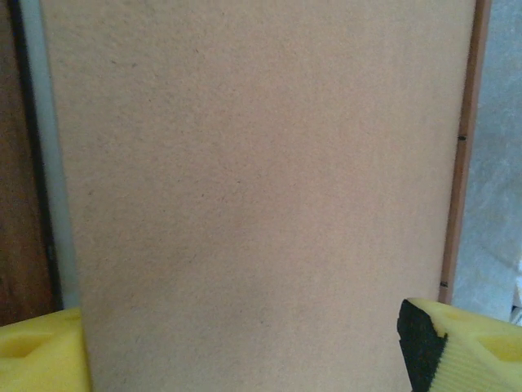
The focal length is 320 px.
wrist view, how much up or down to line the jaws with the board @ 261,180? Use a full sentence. In the tool frame, the up-or-down offset from the tool line to the board @ 261,180 is 2.3 cm up.
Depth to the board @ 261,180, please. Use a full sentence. Seen from the camera, the board @ 261,180 lies at a depth of 12.5 cm.
